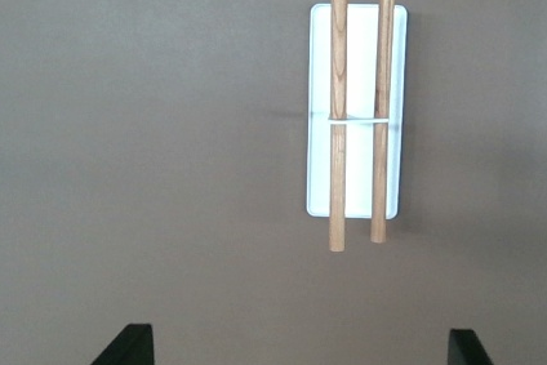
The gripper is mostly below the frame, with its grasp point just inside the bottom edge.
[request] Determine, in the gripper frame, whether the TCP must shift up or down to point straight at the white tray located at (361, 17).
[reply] Up
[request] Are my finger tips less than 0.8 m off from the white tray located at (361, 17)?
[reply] Yes
